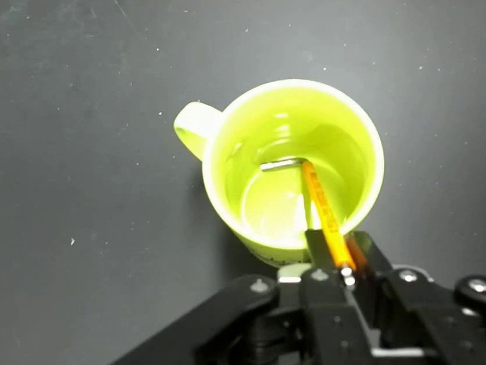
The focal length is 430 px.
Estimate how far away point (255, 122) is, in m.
0.233
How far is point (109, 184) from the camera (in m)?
0.313
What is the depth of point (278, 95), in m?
0.217
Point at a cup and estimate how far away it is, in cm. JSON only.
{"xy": [292, 119], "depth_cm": 24.1}
